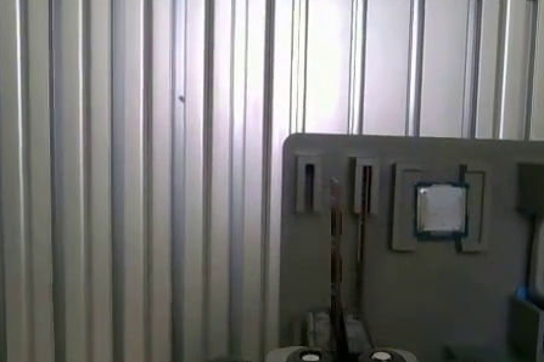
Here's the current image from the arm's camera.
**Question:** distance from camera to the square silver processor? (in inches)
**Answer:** Measured from the camera, the square silver processor is 12.3 inches away.

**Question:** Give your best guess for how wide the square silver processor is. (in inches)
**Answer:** The real width of the square silver processor is roughly 1.3 inches.

